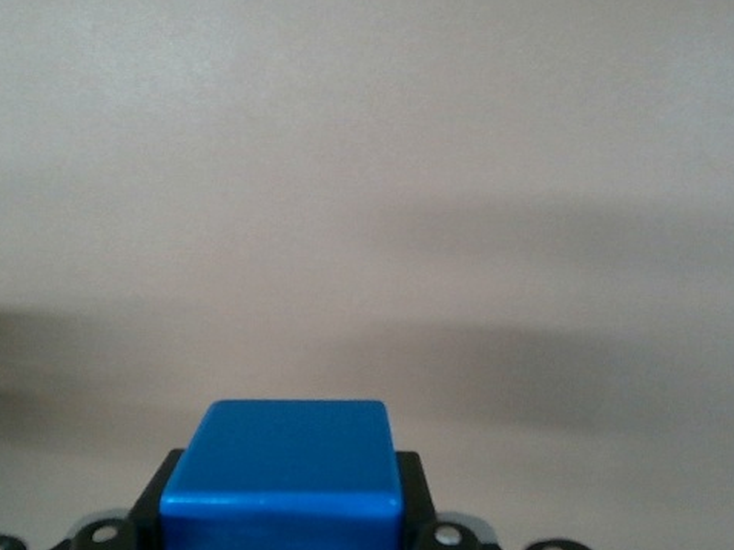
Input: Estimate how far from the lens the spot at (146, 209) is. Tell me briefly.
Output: Looks like 33.3 cm.
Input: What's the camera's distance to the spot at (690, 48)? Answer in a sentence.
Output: I'd estimate 29.9 cm.
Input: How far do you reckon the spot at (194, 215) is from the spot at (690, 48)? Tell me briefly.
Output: Just about 27.2 cm.
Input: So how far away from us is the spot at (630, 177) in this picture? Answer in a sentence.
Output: The spot at (630, 177) sits about 31.6 cm away.
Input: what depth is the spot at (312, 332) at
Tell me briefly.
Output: 34.5 cm or so.
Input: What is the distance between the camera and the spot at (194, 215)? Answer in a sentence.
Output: I'd estimate 33.2 cm.
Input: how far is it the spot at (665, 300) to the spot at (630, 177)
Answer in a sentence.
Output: They're about 7.1 cm apart.
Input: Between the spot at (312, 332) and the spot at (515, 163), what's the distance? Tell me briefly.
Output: Best guess: 14.6 cm.
